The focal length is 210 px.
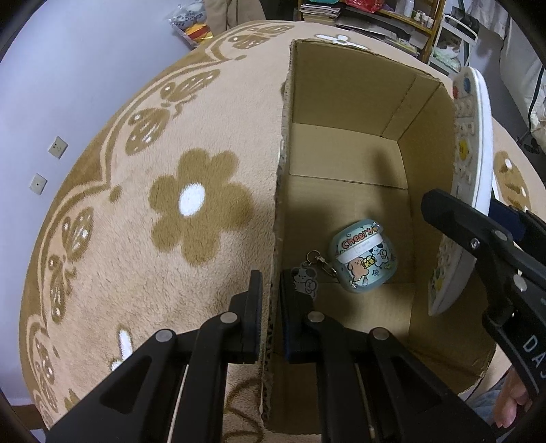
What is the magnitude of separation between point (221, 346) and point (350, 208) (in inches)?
6.51

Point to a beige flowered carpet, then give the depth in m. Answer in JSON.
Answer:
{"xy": [191, 204], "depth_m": 0.198}

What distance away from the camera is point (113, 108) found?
49.1 cm

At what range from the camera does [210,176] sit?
207 mm

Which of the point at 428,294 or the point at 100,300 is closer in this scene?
the point at 428,294

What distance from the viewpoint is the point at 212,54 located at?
0.312 meters

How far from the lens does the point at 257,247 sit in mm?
182

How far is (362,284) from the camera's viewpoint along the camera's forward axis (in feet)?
0.482

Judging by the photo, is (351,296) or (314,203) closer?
(351,296)

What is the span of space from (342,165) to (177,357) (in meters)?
0.207

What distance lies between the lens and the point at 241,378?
149mm

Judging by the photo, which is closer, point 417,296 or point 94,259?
point 417,296

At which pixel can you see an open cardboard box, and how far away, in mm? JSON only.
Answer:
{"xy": [341, 92], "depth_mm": 162}

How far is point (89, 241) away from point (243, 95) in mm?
279

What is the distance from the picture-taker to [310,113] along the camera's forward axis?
198mm

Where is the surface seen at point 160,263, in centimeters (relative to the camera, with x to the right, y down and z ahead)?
(-10.7, 3.9, 18.2)

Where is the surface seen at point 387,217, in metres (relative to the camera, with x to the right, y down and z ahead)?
(0.114, -0.005, 0.184)

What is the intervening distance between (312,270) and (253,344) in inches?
4.44

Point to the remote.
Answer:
(474, 153)

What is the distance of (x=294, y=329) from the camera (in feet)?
0.248

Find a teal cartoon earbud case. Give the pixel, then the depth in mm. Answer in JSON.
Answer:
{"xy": [363, 259], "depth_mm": 152}
